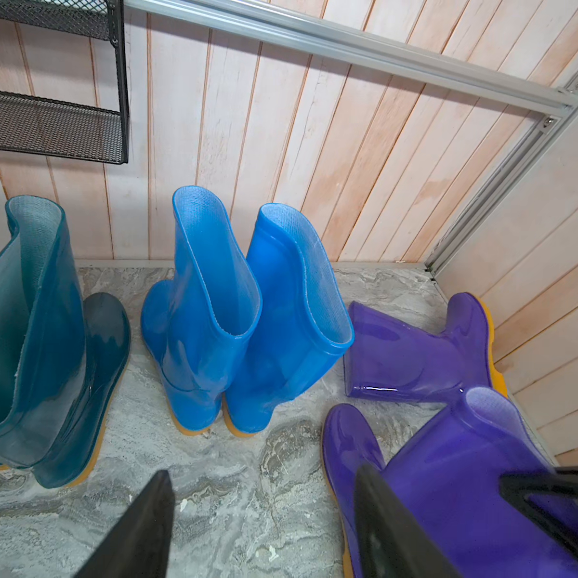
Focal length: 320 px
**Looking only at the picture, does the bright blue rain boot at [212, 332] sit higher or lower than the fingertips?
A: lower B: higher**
B

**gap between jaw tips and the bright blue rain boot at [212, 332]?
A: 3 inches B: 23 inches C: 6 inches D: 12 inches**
C

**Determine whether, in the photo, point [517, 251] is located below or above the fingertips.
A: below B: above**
B

